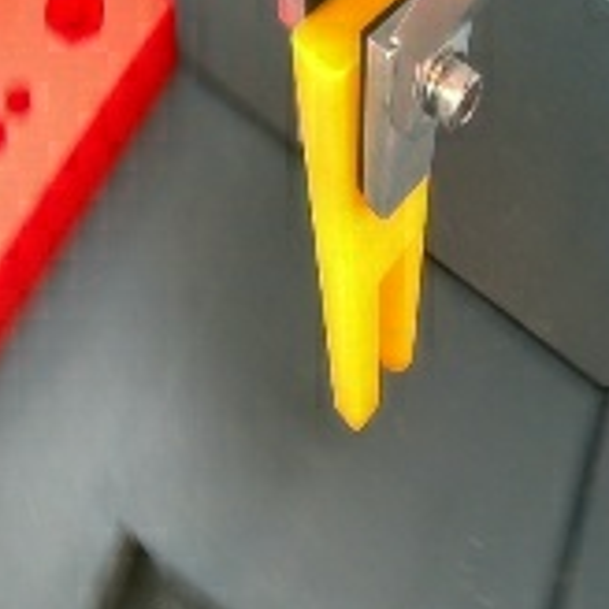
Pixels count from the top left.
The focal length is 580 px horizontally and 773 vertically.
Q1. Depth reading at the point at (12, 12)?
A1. approx. 337 millimetres

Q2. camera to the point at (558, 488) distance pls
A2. approx. 365 millimetres

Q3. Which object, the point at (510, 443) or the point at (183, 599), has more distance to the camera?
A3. the point at (510, 443)

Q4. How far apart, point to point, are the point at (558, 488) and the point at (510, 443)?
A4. approx. 37 millimetres

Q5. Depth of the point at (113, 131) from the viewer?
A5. approx. 355 millimetres

